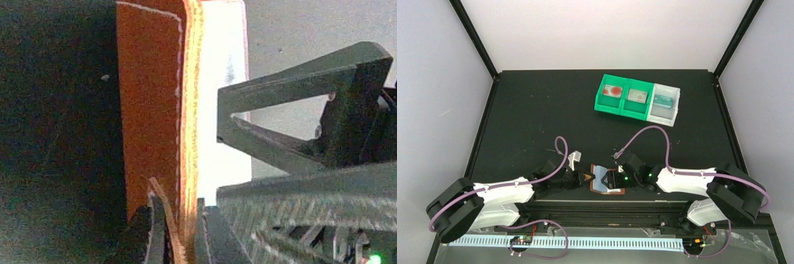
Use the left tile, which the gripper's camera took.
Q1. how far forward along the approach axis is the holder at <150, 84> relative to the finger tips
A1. 0.8 inches

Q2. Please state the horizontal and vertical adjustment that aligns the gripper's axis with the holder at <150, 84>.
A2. 0.3 inches to the left, then 1.0 inches up

